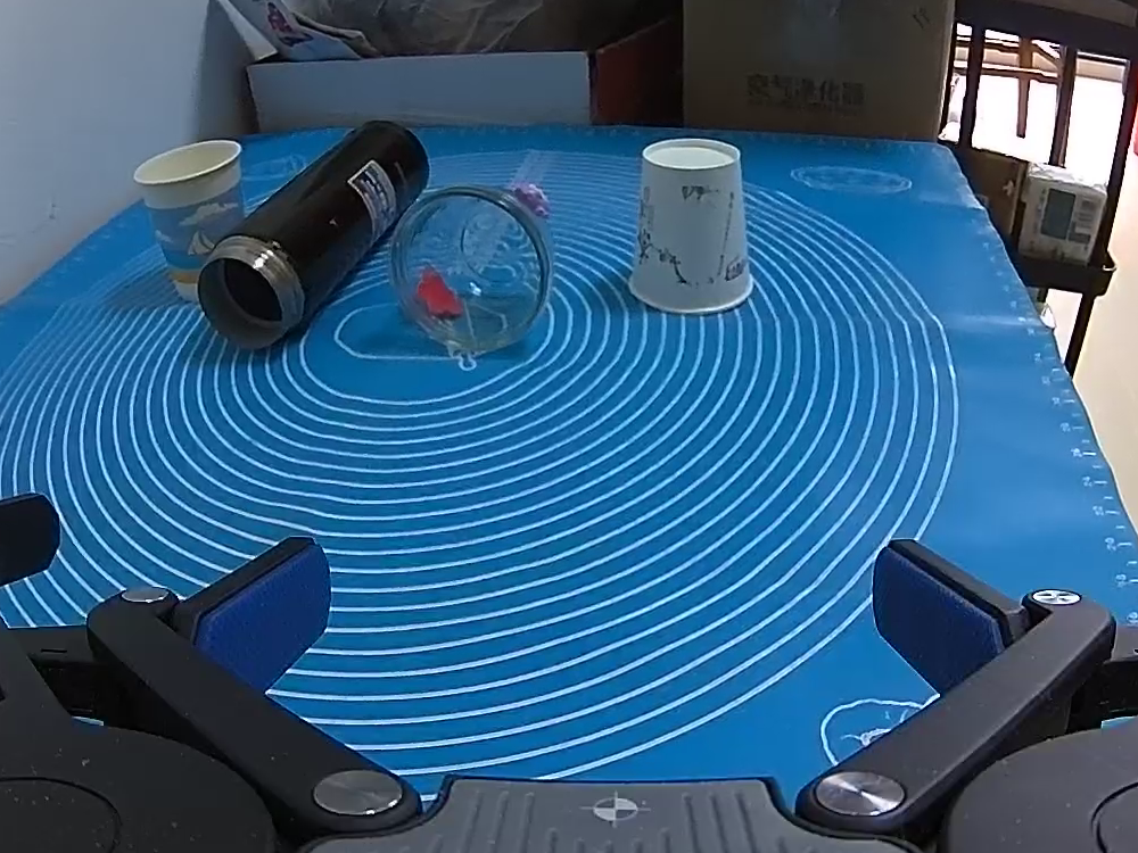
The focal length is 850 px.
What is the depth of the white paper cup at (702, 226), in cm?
45.3
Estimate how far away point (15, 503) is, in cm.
15.7
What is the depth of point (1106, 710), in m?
0.081
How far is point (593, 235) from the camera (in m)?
0.543
